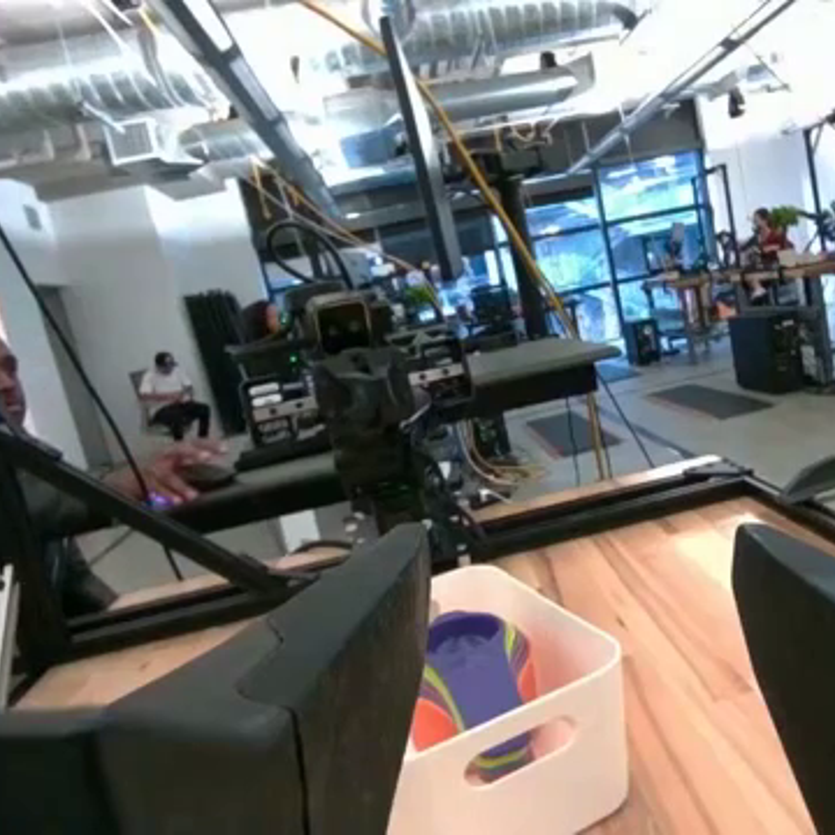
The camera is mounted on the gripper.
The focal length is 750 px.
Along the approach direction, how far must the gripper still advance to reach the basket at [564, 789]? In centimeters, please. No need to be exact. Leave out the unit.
18
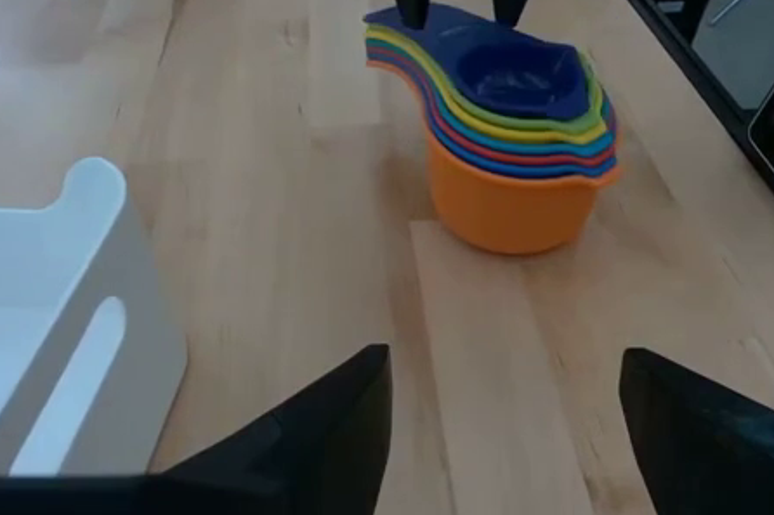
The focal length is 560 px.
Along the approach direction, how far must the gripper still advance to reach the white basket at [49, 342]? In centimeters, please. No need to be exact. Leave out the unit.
2
